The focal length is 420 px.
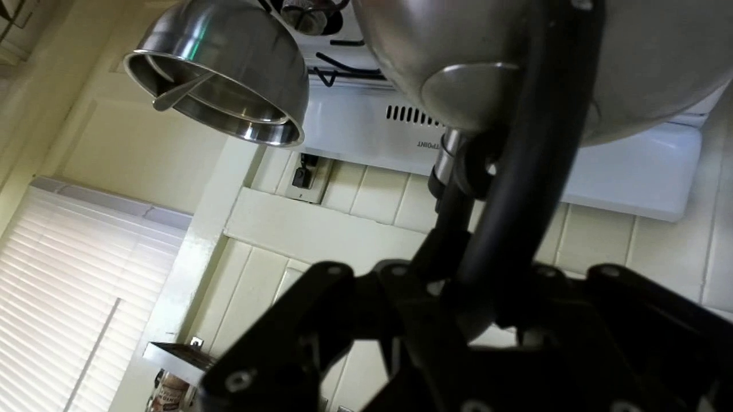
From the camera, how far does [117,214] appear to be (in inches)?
41.06

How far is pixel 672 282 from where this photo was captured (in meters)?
0.514

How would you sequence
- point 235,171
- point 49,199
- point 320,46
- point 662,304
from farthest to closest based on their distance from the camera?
point 49,199 → point 235,171 → point 320,46 → point 662,304

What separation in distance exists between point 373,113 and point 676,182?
38.9 cm

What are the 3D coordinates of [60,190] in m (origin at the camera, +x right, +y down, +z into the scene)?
(-0.855, -0.048, 1.166)

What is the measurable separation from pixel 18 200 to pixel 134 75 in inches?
42.36

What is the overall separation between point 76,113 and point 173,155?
50.0 cm

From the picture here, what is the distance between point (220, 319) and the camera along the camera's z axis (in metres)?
0.740

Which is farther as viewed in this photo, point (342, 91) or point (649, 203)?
point (342, 91)

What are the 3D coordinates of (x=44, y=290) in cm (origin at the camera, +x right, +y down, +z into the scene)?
(-81.4, 20.9, 105.5)

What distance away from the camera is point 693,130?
0.476m

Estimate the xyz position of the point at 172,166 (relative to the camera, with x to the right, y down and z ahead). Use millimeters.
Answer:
(-499, -105, 1065)

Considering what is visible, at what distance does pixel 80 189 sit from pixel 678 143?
130.6 centimetres

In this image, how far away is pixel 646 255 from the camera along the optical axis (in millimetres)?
534

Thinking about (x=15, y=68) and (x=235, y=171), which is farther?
(x=15, y=68)

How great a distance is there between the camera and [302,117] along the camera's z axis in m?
0.489

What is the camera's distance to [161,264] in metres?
0.936

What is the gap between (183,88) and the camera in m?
0.539

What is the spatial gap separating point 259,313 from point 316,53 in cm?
43.2

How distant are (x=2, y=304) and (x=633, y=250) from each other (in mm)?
1429

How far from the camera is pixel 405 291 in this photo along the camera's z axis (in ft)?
0.377

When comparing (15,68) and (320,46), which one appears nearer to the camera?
(320,46)

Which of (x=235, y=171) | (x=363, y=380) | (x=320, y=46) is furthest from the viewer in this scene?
(x=235, y=171)
